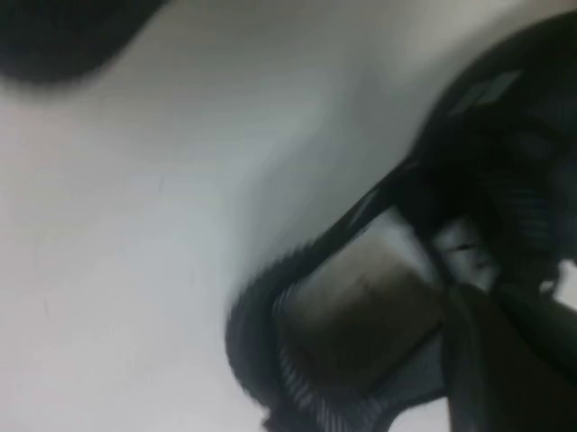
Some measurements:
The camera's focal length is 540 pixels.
The surface at column 127, row 218: more than 18 cm from the lens or not?
Yes.
If I'm looking through this camera, how far away is the surface at column 239, row 373 (cm)? Number only.
26.8
Roughly how far is the surface at column 239, row 373 from the surface at column 38, row 296 in the actual scene (cm)? Number only.
10.5
Find the depth of the surface at column 112, row 352. Use cm. Number only.
26.7
What is the depth value of the surface at column 96, row 97 (cm)? Number only.
26.9
The surface at column 78, row 205 — depth (cm)? Number only.
26.8
